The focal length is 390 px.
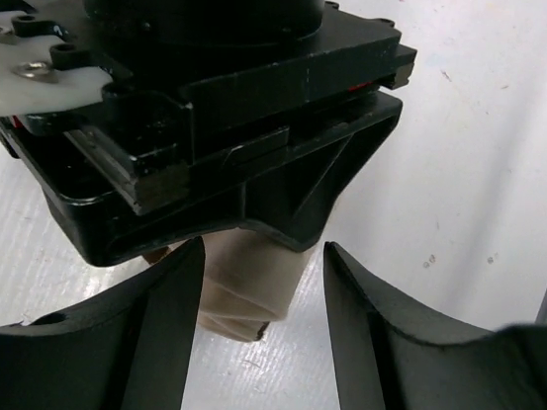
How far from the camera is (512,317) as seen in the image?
0.769 feet

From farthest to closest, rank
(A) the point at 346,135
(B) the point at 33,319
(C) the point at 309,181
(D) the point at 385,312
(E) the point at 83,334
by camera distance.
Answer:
(B) the point at 33,319 → (C) the point at 309,181 → (A) the point at 346,135 → (D) the point at 385,312 → (E) the point at 83,334

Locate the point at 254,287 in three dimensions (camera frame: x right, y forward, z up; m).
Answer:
(-0.007, 0.156, -0.033)

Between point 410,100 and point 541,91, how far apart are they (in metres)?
0.088

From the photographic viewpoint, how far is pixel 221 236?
0.159m

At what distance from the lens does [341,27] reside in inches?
3.75

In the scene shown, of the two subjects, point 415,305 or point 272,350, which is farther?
point 272,350

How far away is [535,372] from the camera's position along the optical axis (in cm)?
3.2

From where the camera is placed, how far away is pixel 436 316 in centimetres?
8.0

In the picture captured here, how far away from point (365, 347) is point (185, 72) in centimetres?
6.3

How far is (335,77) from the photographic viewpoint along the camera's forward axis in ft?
0.291

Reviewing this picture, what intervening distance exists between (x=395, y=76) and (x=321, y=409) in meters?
0.185

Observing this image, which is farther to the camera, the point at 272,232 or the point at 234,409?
the point at 234,409

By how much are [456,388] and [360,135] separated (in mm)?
99

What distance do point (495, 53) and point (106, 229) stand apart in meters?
0.246

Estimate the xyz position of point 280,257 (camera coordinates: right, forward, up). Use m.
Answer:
(0.003, 0.161, -0.022)

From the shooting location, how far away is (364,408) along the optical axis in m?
0.080

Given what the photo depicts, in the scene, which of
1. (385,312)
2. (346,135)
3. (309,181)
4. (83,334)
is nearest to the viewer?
(83,334)

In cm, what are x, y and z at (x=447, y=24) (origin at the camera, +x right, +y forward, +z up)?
(10.1, 22.2, 10.5)

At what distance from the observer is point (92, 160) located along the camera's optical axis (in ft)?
0.221

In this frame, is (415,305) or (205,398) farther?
(205,398)

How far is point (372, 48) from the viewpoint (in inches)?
3.66

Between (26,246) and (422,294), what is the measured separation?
0.697 feet
